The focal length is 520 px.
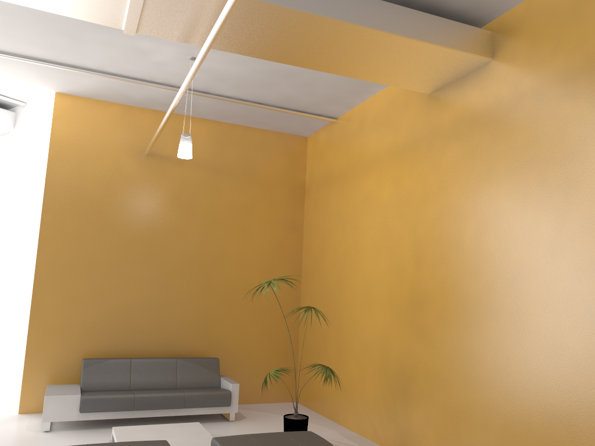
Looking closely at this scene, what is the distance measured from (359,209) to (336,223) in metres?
0.69

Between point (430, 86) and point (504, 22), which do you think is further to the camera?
point (430, 86)

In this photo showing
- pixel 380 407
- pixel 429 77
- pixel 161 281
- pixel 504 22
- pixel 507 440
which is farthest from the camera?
pixel 161 281

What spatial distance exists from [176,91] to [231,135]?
1.44 meters

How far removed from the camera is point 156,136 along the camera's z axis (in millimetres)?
6931

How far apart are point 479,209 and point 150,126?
17.1 feet

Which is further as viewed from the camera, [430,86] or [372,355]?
[372,355]

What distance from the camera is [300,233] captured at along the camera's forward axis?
8803mm

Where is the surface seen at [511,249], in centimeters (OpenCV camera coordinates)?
(190, 24, 458)

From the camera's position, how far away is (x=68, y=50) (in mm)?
6132

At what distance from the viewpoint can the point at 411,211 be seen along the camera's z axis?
19.7 feet

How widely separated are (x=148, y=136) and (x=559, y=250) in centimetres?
603

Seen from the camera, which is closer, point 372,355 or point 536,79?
point 536,79

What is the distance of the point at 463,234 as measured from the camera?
5.17 m

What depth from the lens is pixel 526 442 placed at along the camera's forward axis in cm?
424

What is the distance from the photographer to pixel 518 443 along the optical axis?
4320 millimetres

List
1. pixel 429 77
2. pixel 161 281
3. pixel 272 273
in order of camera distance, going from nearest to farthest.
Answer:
pixel 429 77 → pixel 161 281 → pixel 272 273

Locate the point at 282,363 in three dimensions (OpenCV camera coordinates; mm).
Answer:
(-242, 2294, 8424)

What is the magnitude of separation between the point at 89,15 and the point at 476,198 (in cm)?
390

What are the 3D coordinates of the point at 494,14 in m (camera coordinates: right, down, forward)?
(1.90, -2.01, 4.98)

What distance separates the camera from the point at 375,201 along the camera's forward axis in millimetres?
6772

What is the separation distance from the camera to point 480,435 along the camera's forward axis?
4705mm

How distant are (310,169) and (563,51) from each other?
196 inches
